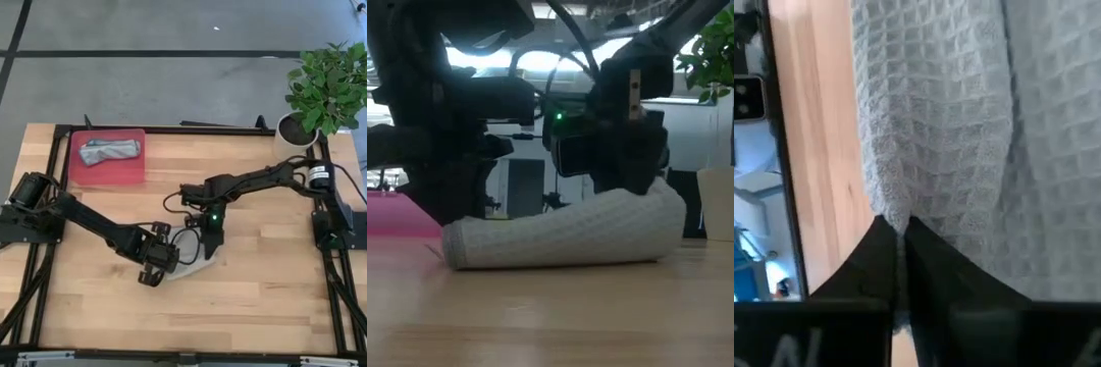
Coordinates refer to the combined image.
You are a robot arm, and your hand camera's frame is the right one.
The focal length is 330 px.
3D dist the table at pixel (824, 132) to pixel (874, 257):
8 inches
more distant of pixel (792, 120) / pixel (813, 27):
pixel (792, 120)
the table at pixel (824, 132) camera range:
11 inches
depth offset pixel (916, 239) relative to pixel (763, 307):
2 inches
measured distance pixel (840, 269) to pixel (916, 239):
1 inch
